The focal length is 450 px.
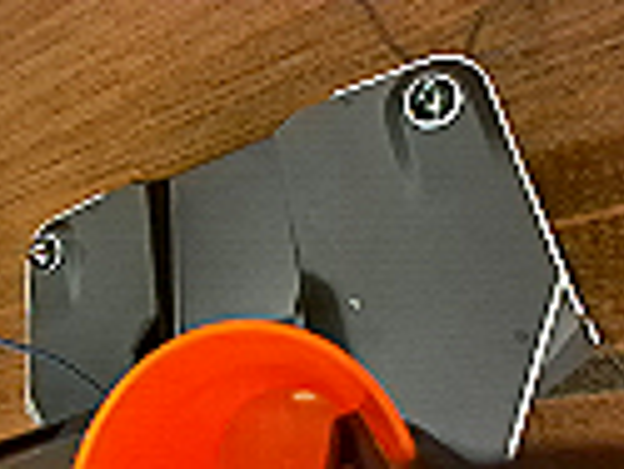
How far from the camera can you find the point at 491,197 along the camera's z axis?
0.413 metres

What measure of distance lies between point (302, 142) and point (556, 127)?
283 mm

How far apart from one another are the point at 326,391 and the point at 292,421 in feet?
0.073

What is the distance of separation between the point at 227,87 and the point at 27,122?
19.94 inches

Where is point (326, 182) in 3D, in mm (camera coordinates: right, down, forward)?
(16, -56, 478)

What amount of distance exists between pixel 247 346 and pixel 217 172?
50.1 centimetres

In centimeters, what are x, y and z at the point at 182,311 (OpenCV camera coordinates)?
(-16.2, 9.7, 56.2)

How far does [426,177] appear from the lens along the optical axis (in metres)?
0.437

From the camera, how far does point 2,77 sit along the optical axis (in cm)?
99.7

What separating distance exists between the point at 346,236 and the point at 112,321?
0.325 meters

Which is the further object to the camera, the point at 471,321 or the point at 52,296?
the point at 52,296

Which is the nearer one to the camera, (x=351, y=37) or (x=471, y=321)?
(x=471, y=321)

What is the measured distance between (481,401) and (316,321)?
16.2 centimetres

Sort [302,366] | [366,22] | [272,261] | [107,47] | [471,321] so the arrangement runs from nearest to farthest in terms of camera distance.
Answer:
[302,366]
[471,321]
[272,261]
[366,22]
[107,47]

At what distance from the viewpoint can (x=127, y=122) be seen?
2.768 feet

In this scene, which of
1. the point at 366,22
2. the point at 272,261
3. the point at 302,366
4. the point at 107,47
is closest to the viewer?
the point at 302,366

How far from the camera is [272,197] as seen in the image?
549 millimetres

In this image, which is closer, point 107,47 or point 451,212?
point 451,212

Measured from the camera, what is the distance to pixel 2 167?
3.158ft

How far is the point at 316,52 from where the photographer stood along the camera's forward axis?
69.8 centimetres

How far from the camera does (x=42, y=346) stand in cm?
60.7

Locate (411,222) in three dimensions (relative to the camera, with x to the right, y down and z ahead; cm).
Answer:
(9.6, -1.2, 43.5)

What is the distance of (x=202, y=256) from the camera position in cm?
57.3
